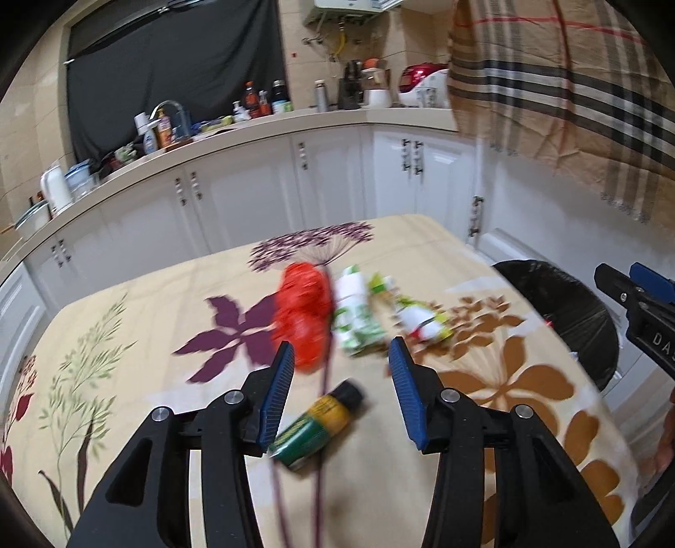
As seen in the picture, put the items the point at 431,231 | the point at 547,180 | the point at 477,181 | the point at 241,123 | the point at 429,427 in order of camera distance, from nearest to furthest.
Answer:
the point at 429,427
the point at 431,231
the point at 547,180
the point at 477,181
the point at 241,123

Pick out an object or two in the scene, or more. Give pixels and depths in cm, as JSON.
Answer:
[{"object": "white-and-green printed wrapper", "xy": [354, 316], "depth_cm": 19.1}, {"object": "black cap", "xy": [348, 396], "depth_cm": 14.7}, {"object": "crumpled red plastic bag", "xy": [301, 312], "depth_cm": 19.9}]

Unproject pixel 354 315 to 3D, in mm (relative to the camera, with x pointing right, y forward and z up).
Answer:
(10, 191, -24)

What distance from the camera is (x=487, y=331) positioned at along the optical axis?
0.192 meters

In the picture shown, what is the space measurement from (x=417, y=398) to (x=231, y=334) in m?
0.195

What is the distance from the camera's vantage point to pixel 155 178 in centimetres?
75.2

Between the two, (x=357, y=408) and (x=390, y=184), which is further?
(x=390, y=184)

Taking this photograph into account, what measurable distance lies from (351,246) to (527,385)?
0.818ft

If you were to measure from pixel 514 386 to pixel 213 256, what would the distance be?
1.271 feet

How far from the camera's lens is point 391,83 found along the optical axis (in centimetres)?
107.4

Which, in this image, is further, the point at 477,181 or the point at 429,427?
the point at 477,181

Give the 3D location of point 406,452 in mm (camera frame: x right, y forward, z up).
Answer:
(40, 129, -103)

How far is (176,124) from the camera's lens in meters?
1.036

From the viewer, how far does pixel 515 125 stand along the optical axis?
0.349 m

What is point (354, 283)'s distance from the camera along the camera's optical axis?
8.76 inches

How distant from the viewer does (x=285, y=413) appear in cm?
15.9

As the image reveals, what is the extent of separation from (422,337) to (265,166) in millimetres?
956

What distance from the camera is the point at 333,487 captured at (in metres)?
0.116
